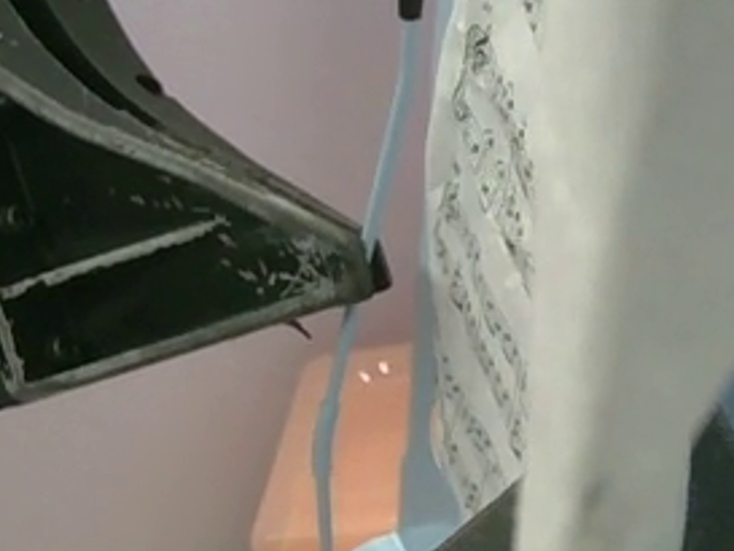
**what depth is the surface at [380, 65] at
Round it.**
32 inches

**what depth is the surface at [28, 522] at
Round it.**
34 inches

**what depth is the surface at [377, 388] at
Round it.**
33 inches

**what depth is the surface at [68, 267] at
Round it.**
11 inches

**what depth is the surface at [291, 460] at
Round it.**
32 inches

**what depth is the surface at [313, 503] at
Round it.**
30 inches

